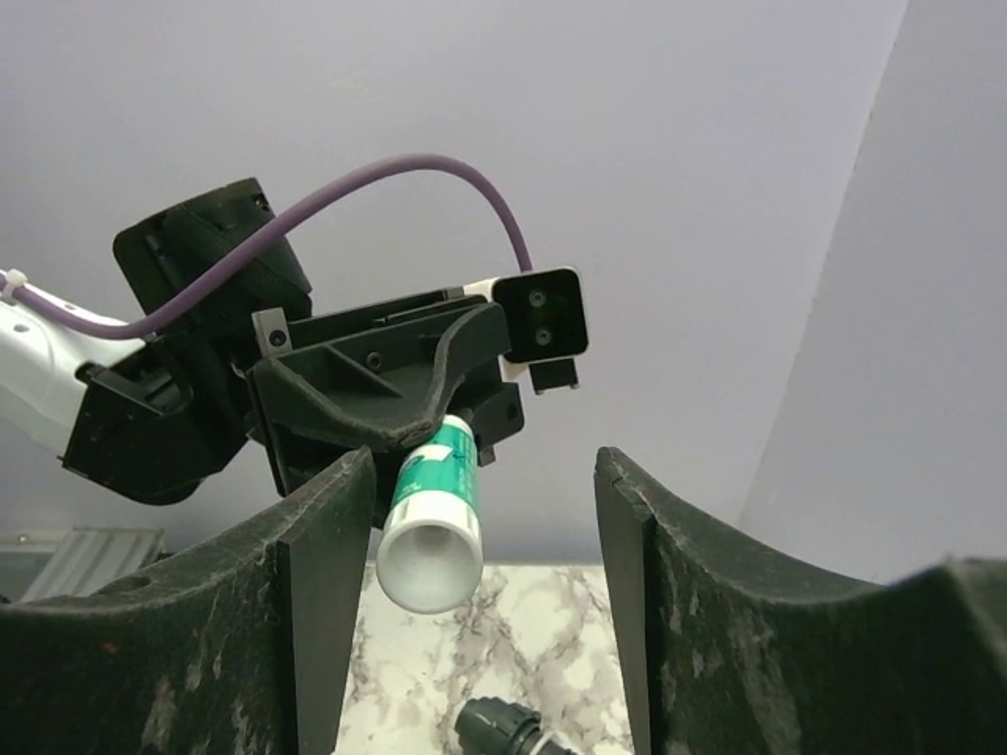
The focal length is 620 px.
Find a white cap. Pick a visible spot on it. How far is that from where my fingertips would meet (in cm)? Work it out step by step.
Where the fingertips would meet: pixel (484, 463), depth ≈ 14.9 cm
White cap: pixel (431, 543), depth ≈ 11.5 cm
Forward = object depth - fingertip depth = 11.5 - 14.9 = -3.4 cm
Right of the fingertips ≈ -0.8 cm
Down from the fingertips ≈ 1.1 cm
Total distance = √(forward² + right² + down²) = √((-3.4)² + (-0.8)² + 1.1²) = 3.7 cm
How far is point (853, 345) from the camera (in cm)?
68.0
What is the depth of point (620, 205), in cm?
65.4
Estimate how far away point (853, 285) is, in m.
0.682
